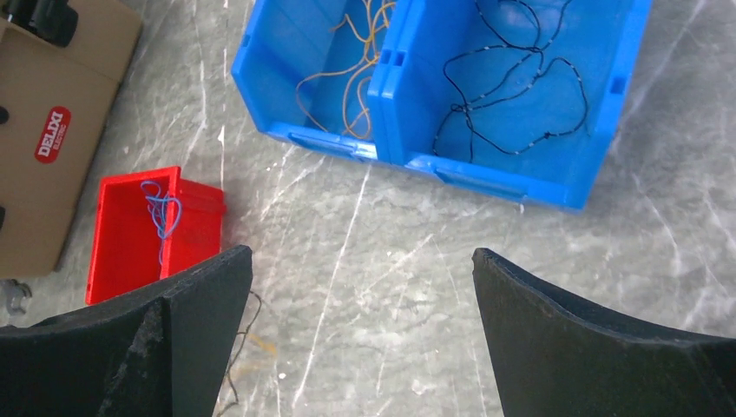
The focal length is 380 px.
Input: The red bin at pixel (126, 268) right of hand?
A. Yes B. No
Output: B
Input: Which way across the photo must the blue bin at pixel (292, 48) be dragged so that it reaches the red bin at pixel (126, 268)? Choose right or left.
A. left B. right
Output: A
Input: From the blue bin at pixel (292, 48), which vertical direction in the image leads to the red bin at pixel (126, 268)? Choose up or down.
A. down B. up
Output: A
